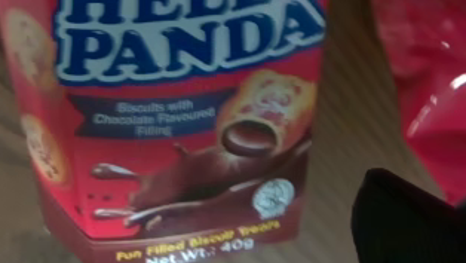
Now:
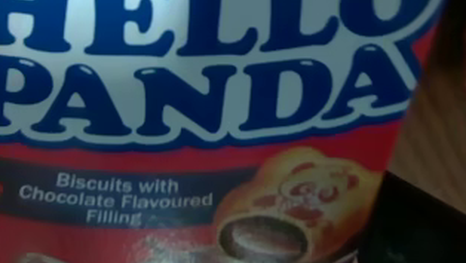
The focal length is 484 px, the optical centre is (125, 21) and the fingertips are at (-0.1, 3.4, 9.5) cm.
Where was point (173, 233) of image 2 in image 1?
[191, 139]
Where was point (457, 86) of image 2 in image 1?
[378, 39]
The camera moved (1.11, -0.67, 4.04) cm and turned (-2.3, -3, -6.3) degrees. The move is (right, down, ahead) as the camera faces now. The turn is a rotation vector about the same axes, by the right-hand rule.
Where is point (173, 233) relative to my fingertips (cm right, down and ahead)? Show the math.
In image 1: (191, 139)
Lens distortion: small
With the camera's turn undone = (191, 139) rotated by (2.3, 3, 6.3) degrees = (204, 127)
Disparity in y = 127 - 233 = -106 px
Pixels from centre = 127 - 21 = 106 px
Depth = (focal length * move down - pixels from centre * move ahead) / disparity = (484 * (-0.67) - 106 * 4.04) / (-106) = (-324.28 - 428.24) / (-106) = -752.52 / (-106) = 7.1 cm
Right of the camera = (x - centre x) * depth / focal length = (173 - 125) * 7.1 / 484 = 0.7 cm
Down from the camera = (y - centre y) * depth / focal length = (233 - 21) * 7.1 / 484 = 3.1 cm
Offset = (right, down, depth) - fingertips = (0.7, 3.1, 7.1) - (-0.1, 3.4, 9.5) = (0.8, -0.3, -2.4) cm
Is that point where the fingertips would close? maybe
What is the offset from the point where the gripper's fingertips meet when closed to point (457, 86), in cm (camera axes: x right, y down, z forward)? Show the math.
In image 1: (378, 39)
Lens distortion: small
With the camera's turn undone = (378, 39) rotated by (2.3, 3, 6.3) degrees = (408, 50)
Disparity in x = 408 - 457 = -49 px
Pixels from centre = 408 - 125 = 283 px
Depth = (focal length * move right - pixels from centre * move ahead) / disparity = (484 * 1.11 - 283 * 4.04) / (-49) = (537.24 - 1143.32) / (-49) = -606.08 / (-49) = 12.4 cm
Right of the camera = (x - centre x) * depth / focal length = (457 - 125) * 12.4 / 484 = 8.5 cm
Down from the camera = (y - centre y) * depth / focal length = (86 - 21) * 12.4 / 484 = 1.7 cm
Offset = (right, down, depth) - fingertips = (8.5, 1.7, 12.4) - (-0.1, 3.4, 9.5) = (8.6, -1.7, 2.9) cm
Is that point where the fingertips would close? no
